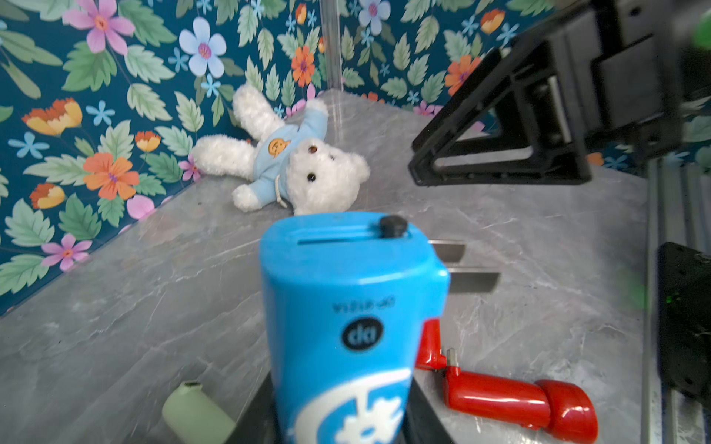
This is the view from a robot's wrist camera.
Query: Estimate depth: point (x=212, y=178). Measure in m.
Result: 0.520 m
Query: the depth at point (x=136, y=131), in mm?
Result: 425 mm
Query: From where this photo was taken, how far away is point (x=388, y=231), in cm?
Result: 6.3 cm
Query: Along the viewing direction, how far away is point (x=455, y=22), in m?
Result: 0.512 m
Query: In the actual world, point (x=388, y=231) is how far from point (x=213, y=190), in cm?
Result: 51.5 cm
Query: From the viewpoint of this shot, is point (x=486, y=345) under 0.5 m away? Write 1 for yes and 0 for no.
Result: 1
